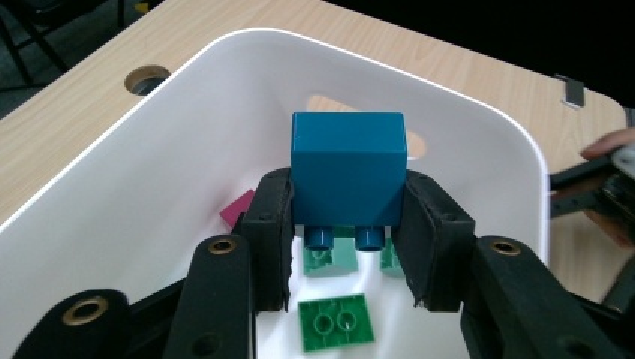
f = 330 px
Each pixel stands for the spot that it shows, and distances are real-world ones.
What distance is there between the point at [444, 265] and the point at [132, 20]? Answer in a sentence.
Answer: It's about 1.737m.
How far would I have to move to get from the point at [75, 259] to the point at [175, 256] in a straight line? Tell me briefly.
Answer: Best guess: 0.084m.
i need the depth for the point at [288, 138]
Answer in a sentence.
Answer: It's about 0.247m away.
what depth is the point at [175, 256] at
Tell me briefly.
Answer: Looks like 0.228m.
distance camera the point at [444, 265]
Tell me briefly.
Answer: Roughly 0.077m.
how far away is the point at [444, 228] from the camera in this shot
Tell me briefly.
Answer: Maybe 0.074m.
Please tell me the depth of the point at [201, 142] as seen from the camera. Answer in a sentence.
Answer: I'd estimate 0.200m.
